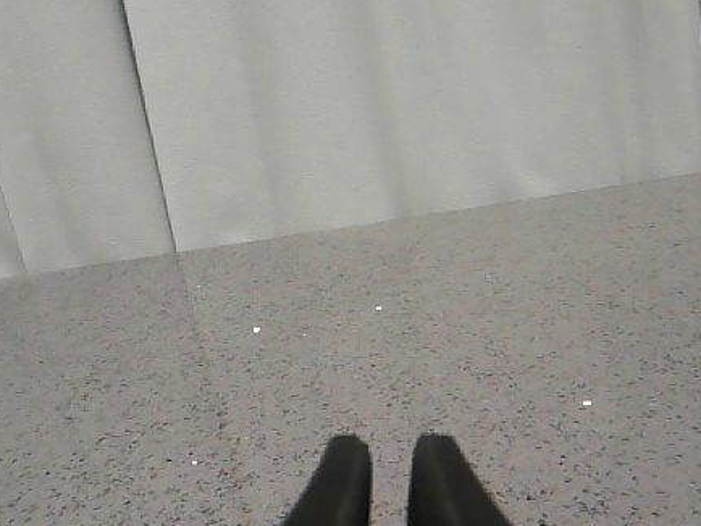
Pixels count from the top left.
Tell me how far into the scene the point at (454,465) sits, measured from the camera. A rough figure will do.

~10cm

Distance of the point at (78,373) relative to the point at (454,465)? A rough figure will do.

~39cm

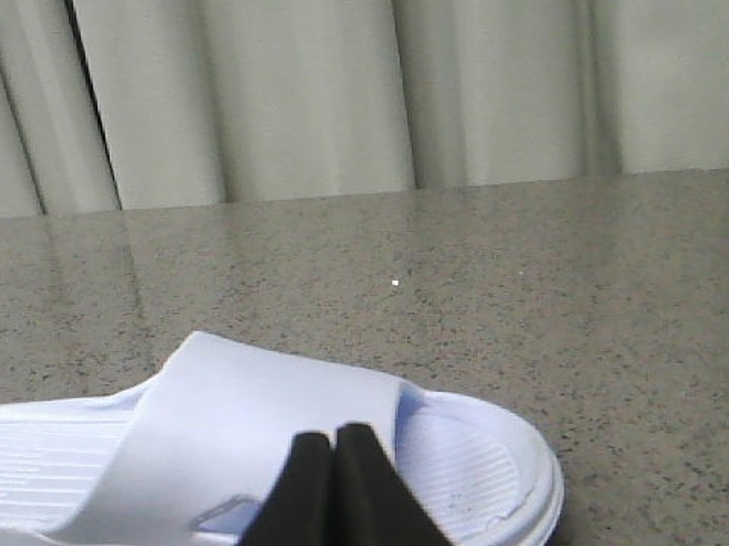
Tell me how far into the scene the point at (122,456) sits, measured from the camera. A rough figure will do.

~20cm

Distance of the point at (539,519) relative to the point at (337,51)? A rough figure will do.

~46cm

